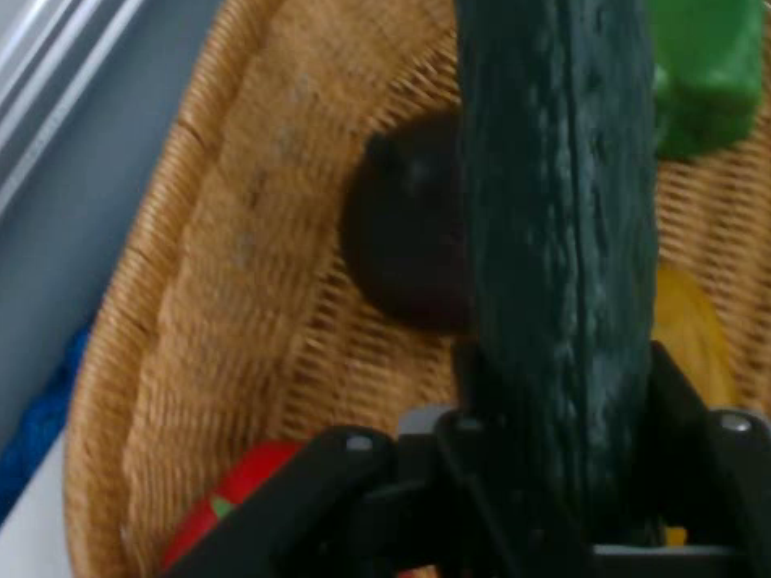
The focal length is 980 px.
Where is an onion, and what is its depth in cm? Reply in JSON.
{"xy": [407, 242], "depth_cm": 31.7}
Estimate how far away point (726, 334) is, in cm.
35.4
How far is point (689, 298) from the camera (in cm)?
31.2
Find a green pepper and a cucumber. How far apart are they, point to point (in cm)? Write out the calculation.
Green pepper: pixel (711, 23), depth ~ 32.7 cm
Cucumber: pixel (558, 153), depth ~ 13.9 cm
Gap across the image ~ 9.8 cm
Depth gap = 32.7 - 13.9 = 18.8 cm
Distance = sqrt(gap across the image**2 + depth gap**2) = sqrt(9.8**2 + 18.8**2) = 21.2 cm
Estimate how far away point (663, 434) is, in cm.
14.5
